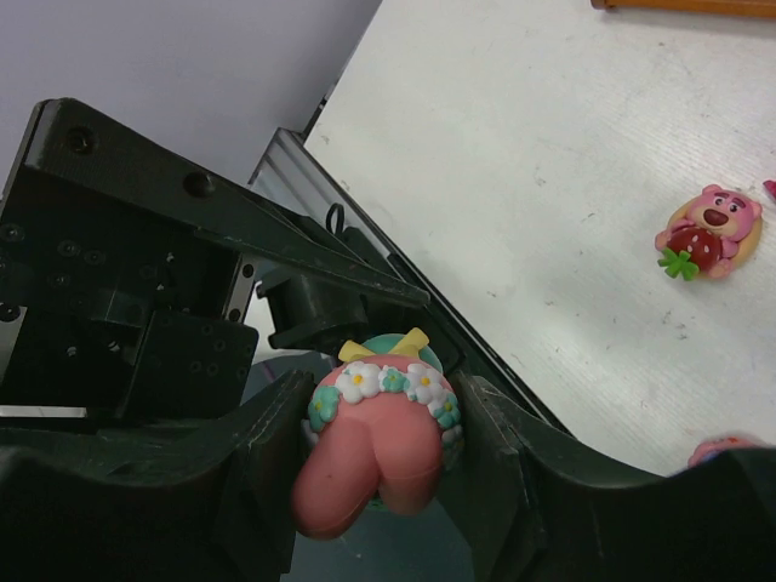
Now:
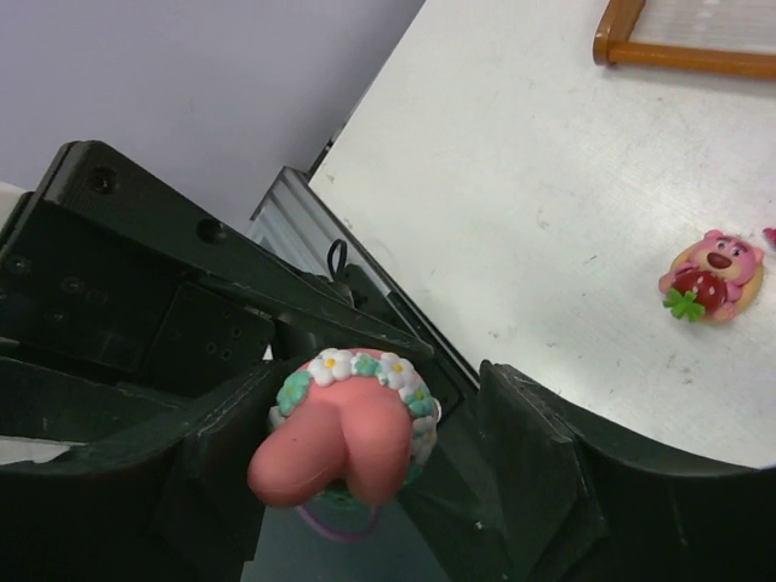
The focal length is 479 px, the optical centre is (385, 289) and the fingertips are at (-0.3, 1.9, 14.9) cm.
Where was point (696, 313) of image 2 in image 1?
[691, 272]
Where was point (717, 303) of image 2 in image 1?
[712, 261]
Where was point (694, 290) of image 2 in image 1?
[688, 249]
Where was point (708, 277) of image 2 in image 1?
[704, 234]
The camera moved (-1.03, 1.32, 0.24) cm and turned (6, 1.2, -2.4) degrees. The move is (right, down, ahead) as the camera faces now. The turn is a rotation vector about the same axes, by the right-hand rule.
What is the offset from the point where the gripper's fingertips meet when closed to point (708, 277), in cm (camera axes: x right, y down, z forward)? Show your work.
In image 1: (704, 234)
Lens distortion: small
With the camera's turn undone = (704, 234) rotated by (-6, -1.2, 2.4) degrees = (689, 298)
Shift in y = 298 − 277 = 21 px
Pixels from centre = 298 − 289 = 9 px
Depth = (focal length × move down − pixels from centre × move ahead) / shift = (479 × 1.32 − 9 × 0.24) / 21 = (632.28 − 2.16) / 21 = 630.12 / 21 = 30.0 cm
Right of the camera ≈ 20.5 cm
Down from the camera ≈ -0.8 cm
From the fingertips = (right, down, depth) − fingertips = (20.5, -0.8, 30.0) − (-0.3, 1.9, 14.9) = (20.8, -2.7, 15.1) cm
Would the fingertips close on that exact spot? no
